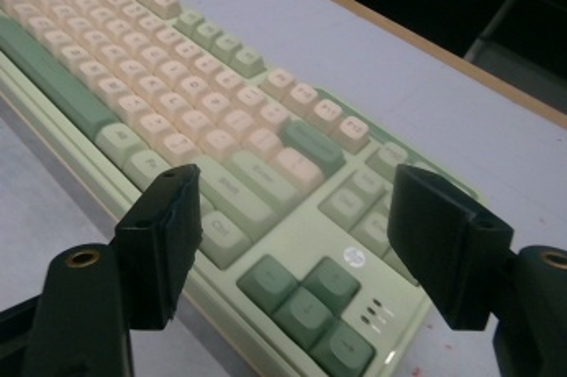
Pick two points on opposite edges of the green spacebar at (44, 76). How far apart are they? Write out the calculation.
Actual size: about 1.7 cm
Endpoints: (36, 85), (58, 63)
Apparent size = sqrt((58 - 36)^2 + (85 - 63)^2) = 31 px
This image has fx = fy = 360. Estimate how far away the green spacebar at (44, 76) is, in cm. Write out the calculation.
Depth = focal length * actual size / apparent size = 360 * 1.7 / 31 = 19.7 cm
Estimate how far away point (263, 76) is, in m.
0.236
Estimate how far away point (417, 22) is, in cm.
158.1
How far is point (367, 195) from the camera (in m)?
0.179
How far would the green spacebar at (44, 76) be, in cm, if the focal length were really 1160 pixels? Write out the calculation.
Depth = focal length * actual size / apparent size = 1160 * 1.7 / 31 = 63.6 cm
